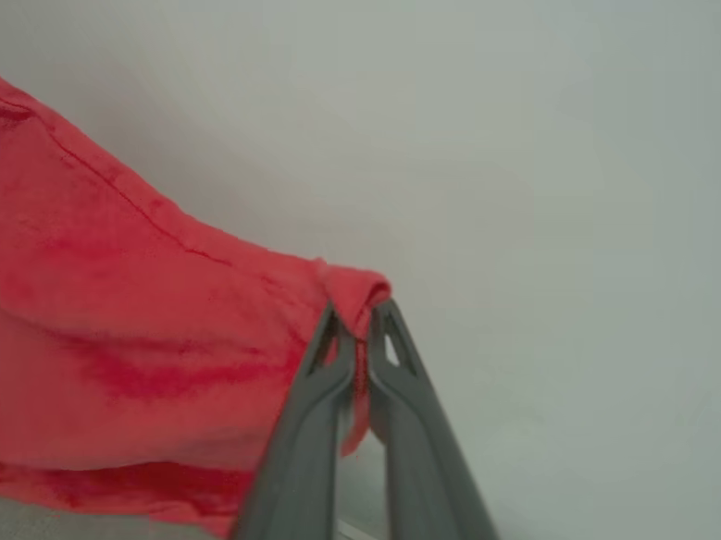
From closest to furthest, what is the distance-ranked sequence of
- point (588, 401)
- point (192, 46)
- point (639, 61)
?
point (639, 61) → point (192, 46) → point (588, 401)

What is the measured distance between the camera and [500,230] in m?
0.260

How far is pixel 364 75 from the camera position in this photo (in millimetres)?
234

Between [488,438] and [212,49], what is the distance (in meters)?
0.332

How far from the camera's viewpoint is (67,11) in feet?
0.837

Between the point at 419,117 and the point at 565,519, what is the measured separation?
36.6 cm

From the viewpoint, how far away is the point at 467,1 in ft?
0.672

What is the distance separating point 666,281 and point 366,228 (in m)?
0.172

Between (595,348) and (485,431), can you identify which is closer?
(595,348)

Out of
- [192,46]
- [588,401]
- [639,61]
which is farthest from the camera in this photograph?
[588,401]

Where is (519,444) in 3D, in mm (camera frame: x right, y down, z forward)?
(124, 136, 352)

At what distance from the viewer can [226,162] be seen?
0.922 ft

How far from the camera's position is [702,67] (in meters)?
0.196

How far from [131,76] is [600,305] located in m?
0.309

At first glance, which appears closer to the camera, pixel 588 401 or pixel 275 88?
pixel 275 88

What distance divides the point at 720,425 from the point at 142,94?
0.425m

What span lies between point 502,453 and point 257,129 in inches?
12.00

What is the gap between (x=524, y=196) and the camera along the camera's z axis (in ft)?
0.807

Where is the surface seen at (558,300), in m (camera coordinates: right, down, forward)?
(0.119, 0.019, 0.274)

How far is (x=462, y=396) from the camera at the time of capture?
0.339m

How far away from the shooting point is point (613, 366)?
0.290 metres

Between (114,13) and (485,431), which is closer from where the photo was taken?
(114,13)

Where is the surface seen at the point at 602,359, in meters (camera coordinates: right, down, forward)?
(0.154, 0.057, 0.289)
